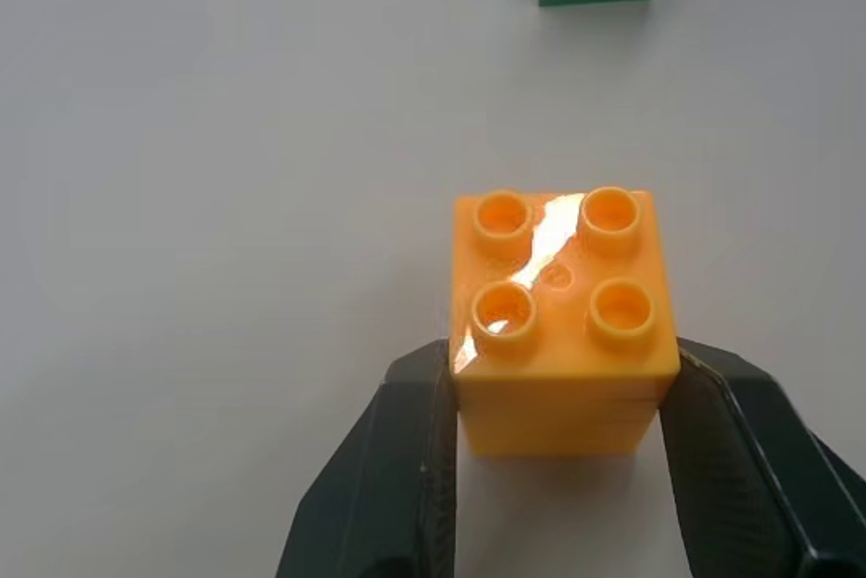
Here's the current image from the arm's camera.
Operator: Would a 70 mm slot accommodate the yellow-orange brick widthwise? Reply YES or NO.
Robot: YES
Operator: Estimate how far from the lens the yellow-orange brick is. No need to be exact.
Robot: about 88 mm
